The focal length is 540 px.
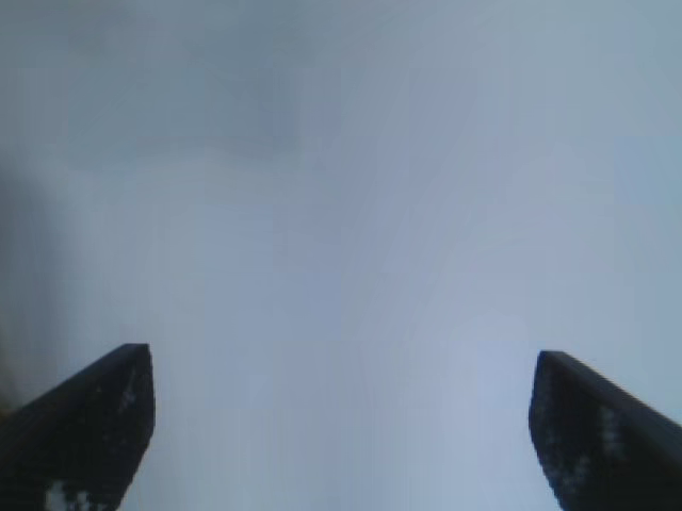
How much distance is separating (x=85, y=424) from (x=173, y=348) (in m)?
0.201

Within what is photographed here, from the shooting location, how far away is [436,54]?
0.276 metres

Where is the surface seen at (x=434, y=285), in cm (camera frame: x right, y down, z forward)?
(4.9, 2.1, 28.8)

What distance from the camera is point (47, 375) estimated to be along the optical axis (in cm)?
28.7

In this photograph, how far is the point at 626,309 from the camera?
11.52 inches

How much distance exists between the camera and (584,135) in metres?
0.283

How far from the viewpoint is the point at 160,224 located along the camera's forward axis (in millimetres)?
282

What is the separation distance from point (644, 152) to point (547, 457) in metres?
0.223

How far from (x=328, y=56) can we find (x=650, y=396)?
0.811 ft

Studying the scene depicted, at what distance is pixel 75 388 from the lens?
97mm

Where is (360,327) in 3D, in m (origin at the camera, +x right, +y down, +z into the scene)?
(0.010, 0.043, 0.288)

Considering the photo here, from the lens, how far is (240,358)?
0.947 feet

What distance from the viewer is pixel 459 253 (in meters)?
0.288

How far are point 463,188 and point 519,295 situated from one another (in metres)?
0.064

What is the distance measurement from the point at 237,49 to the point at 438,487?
0.828 ft

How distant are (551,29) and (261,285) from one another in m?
0.196

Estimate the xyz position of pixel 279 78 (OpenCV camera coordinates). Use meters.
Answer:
(-0.031, -0.084, 0.276)

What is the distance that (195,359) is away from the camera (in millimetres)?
288
